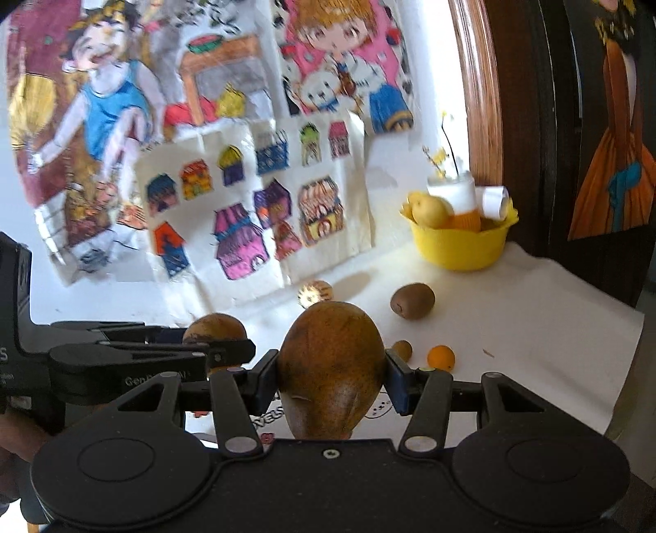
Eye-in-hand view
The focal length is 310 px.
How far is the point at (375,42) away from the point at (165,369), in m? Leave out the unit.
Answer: 0.557
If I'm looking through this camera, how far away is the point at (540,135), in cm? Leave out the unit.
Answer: 53.5
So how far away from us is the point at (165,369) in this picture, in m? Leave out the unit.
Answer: 0.130
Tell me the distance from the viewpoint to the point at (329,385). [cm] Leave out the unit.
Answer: 10.9
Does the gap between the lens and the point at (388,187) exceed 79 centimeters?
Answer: no
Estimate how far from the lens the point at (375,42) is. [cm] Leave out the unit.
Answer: 40.6
